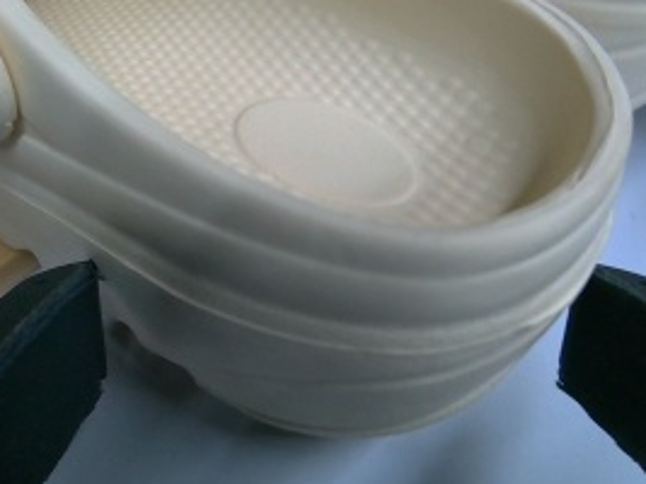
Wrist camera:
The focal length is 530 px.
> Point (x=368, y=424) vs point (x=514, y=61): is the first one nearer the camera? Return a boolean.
true
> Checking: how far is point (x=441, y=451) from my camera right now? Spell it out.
twelve centimetres
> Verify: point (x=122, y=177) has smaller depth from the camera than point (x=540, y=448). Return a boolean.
true
